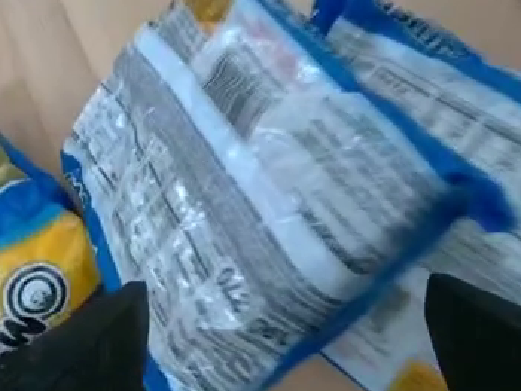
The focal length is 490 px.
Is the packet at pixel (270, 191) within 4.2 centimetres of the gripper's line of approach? Yes
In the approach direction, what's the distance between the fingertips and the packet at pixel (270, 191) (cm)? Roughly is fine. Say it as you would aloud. Two centimetres
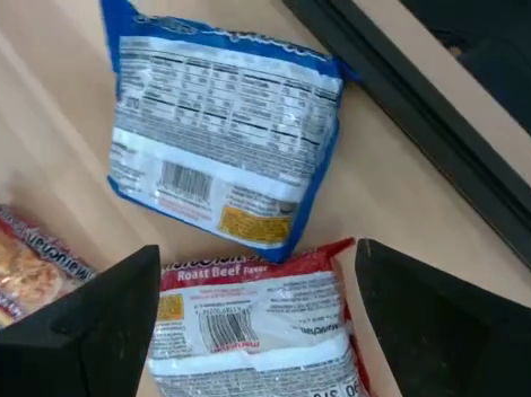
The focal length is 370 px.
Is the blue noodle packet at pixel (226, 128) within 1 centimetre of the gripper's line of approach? No
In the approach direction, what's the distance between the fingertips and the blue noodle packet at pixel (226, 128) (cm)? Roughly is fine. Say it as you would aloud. Nine centimetres
